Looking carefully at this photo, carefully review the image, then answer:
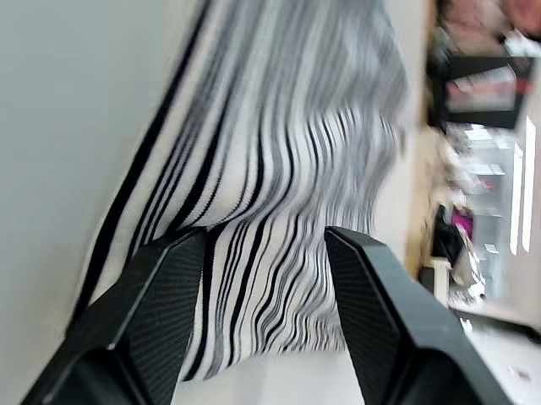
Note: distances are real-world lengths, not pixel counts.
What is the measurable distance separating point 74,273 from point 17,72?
0.057 meters

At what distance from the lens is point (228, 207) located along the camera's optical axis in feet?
0.315

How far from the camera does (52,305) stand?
0.074m

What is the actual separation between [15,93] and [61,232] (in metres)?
0.038

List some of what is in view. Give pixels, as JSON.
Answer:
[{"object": "striped cloth", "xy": [271, 170]}]

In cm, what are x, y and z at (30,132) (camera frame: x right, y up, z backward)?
(-6.5, 2.3, -6.9)

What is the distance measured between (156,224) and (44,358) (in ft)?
0.163

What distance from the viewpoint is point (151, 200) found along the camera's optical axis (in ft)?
0.263

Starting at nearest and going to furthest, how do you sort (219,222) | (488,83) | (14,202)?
(14,202) → (219,222) → (488,83)

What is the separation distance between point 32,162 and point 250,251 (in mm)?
82

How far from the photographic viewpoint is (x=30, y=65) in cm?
6.8

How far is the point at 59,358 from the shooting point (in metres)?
0.049

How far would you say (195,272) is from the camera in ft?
0.278

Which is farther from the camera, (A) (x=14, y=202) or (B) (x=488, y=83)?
(B) (x=488, y=83)

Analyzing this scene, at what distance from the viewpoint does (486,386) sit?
0.043m

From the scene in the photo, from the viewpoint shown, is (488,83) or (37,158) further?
(488,83)

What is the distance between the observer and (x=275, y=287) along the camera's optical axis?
146 millimetres

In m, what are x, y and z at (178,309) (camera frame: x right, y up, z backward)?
(-0.026, -0.027, -0.075)
